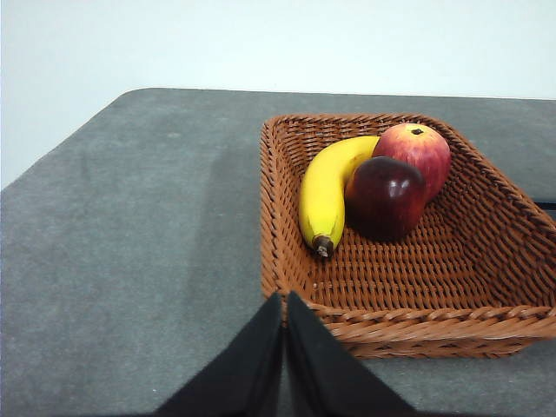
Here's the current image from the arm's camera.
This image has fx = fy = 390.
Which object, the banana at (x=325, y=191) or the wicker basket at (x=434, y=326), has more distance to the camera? banana
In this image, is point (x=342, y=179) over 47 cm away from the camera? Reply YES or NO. NO
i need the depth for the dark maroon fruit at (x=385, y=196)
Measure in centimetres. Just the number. 30.2
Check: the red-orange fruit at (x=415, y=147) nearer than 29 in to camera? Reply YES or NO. YES
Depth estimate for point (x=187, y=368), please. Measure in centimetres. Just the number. 23.7
